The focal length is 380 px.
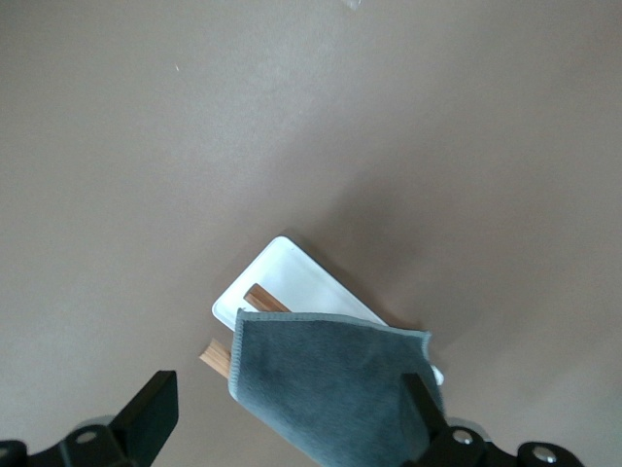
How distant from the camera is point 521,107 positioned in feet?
1.159

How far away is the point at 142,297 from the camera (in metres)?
0.373

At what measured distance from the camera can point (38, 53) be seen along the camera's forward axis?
1.049 ft

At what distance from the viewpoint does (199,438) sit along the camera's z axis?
0.413m

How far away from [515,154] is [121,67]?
0.371 metres

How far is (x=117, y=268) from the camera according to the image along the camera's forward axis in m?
0.365

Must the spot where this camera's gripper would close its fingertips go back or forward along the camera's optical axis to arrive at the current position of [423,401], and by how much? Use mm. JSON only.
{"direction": "back", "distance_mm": 39}

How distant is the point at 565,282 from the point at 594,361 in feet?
0.351

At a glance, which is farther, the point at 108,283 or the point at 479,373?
the point at 479,373

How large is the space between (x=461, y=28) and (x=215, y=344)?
33.6 cm

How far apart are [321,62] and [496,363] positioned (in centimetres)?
36.3

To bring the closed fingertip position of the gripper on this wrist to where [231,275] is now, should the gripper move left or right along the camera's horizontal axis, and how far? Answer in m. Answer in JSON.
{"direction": "left", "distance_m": 0.071}

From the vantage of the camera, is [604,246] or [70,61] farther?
[604,246]

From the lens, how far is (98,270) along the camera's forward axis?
36.5cm

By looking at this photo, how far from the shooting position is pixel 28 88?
1.066ft

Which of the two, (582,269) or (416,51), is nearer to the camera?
(416,51)

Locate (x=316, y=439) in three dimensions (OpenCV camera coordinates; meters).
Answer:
(0.002, 0.137, 0.255)

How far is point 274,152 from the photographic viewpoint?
350mm

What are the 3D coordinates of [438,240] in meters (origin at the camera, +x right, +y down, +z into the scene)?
(0.126, 0.003, 0.379)

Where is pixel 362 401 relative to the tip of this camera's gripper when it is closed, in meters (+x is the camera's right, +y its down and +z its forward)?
(0.046, 0.055, 0.106)

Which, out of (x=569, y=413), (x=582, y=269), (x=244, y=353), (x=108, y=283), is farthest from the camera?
(x=569, y=413)

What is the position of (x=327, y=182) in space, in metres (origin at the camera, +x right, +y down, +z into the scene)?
(0.012, -0.053, 0.359)

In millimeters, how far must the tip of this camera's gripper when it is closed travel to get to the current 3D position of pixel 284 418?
105

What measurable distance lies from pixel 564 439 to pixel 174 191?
1.708ft

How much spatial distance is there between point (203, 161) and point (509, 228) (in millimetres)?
308

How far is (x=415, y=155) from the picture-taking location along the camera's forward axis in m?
0.358

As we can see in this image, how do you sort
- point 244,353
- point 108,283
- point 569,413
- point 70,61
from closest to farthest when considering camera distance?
point 244,353, point 70,61, point 108,283, point 569,413
